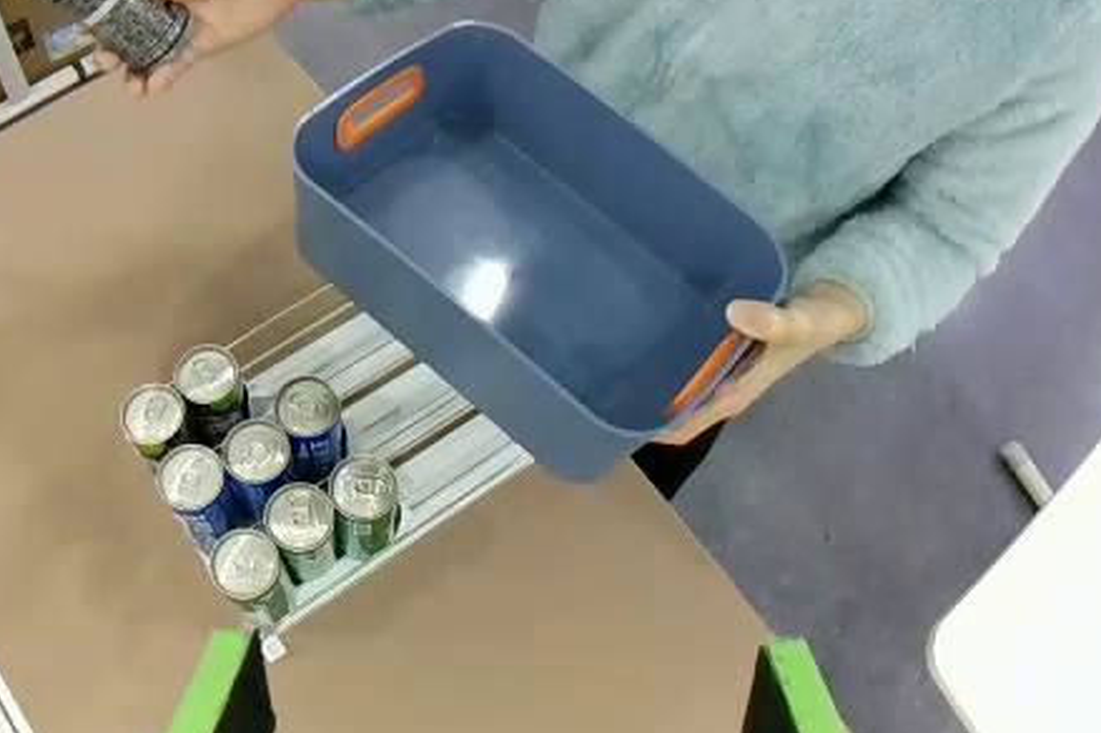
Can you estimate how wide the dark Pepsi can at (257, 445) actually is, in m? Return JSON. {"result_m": 0.047}
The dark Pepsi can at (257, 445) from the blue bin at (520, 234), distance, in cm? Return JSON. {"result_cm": 25.1}
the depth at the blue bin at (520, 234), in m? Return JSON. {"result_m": 0.664}
